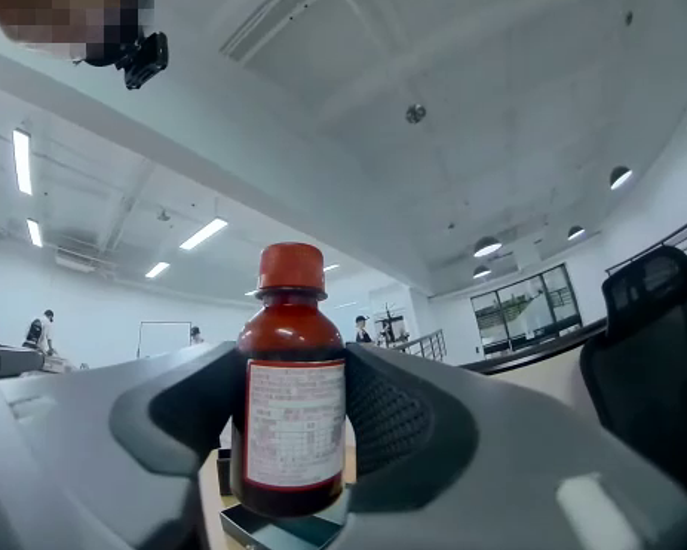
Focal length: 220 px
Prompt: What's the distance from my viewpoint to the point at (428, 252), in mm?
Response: That's 6869 millimeters.

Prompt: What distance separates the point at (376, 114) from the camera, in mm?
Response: Its depth is about 2390 millimeters.

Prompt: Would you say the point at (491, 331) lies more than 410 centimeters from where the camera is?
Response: Yes

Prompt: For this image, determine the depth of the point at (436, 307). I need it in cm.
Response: 754.0 centimeters.

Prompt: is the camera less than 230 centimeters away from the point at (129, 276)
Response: No

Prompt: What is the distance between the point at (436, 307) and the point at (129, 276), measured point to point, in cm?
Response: Around 918.3 centimeters, point to point.

